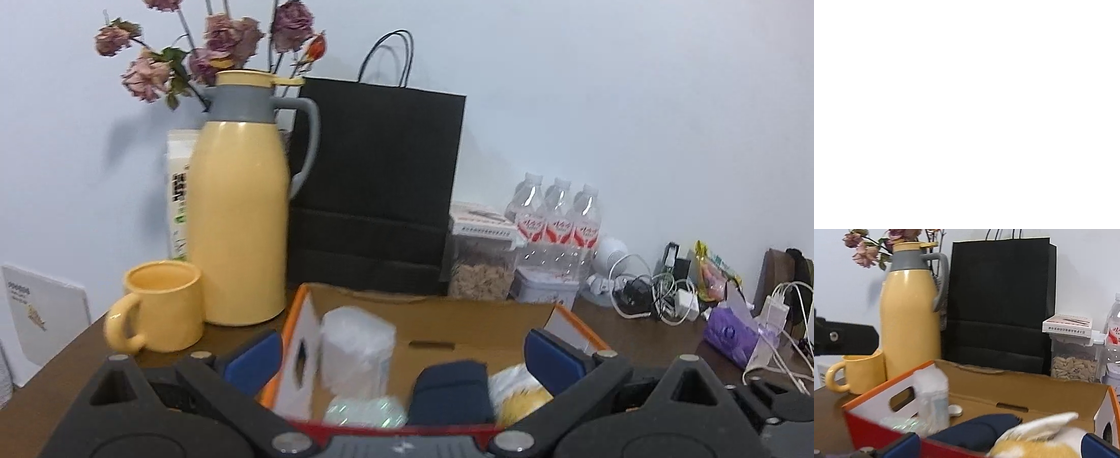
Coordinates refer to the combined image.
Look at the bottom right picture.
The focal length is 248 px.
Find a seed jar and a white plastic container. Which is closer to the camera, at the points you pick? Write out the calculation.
Seed jar: at (1074, 359), depth ≈ 50.0 cm
White plastic container: at (931, 399), depth ≈ 32.5 cm
Depths: 32.5 < 50.0
Closer to the camera: white plastic container
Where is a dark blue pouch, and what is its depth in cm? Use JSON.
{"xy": [981, 431], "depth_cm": 28.4}
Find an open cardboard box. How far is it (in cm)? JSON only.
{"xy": [1034, 383], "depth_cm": 41.2}
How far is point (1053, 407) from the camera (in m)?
0.415
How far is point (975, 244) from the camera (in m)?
0.524
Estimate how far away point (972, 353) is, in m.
0.598
